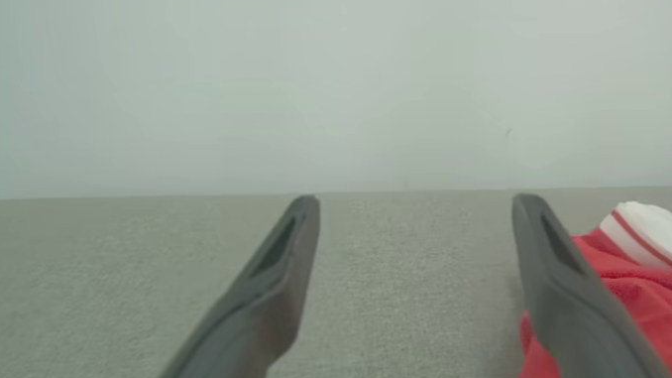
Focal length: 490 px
Give the depth of the surface at [83, 221] relative to the camera.
(A) 38 cm
(B) 19 cm
(A) 38 cm
Depth estimate for the surface at [194, 257], please.
(A) 33 cm
(B) 61 cm
(A) 33 cm
Tell me how far into the scene the surface at [282, 272] sits, measured from the camera.
(A) 3 cm
(B) 6 cm
(C) 14 cm
(D) 9 cm
(D) 9 cm
What's the camera depth reading for the surface at [405, 221]?
(A) 38 cm
(B) 56 cm
(C) 127 cm
(D) 84 cm
(A) 38 cm
In this picture, how far from the camera is the surface at [260, 189]?
(A) 6 cm
(B) 27 cm
(C) 58 cm
(D) 13 cm
(C) 58 cm
